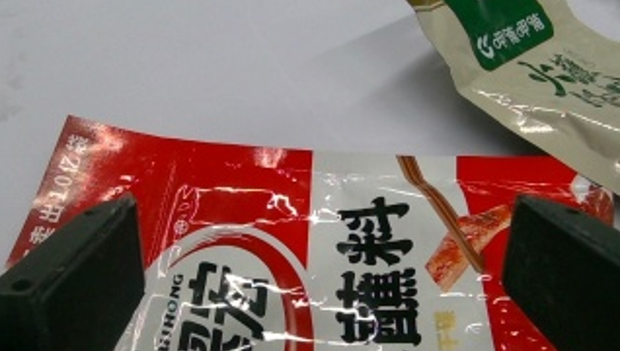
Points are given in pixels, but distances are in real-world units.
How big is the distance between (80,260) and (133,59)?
0.188 metres

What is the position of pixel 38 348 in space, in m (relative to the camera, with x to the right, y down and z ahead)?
(-0.039, 0.025, 0.057)

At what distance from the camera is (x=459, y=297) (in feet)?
0.452

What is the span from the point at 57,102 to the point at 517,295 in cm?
21.7

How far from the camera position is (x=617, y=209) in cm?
17.6

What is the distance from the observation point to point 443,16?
0.194 metres

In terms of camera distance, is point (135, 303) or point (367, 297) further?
point (367, 297)

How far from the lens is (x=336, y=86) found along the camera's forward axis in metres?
0.219

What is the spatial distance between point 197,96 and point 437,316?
5.90 inches

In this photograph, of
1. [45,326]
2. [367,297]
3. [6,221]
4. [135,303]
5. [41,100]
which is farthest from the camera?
[41,100]

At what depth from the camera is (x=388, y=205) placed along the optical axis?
163mm

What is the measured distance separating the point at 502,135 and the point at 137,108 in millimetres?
175

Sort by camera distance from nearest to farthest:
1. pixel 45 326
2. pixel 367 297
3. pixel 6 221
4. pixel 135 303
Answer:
pixel 45 326
pixel 135 303
pixel 367 297
pixel 6 221

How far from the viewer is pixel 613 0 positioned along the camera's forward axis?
27.1 centimetres

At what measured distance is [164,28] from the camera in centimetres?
24.6

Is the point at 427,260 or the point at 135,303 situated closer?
the point at 135,303

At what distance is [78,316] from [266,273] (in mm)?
86

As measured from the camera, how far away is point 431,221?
0.510ft

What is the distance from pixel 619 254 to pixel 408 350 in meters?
0.076

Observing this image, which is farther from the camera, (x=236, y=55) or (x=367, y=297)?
(x=236, y=55)

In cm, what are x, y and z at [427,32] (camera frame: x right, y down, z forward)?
(4.9, -6.0, 18.3)

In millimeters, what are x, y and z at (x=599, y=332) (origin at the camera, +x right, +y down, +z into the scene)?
(48, 26, 74)

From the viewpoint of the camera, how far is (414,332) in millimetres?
135
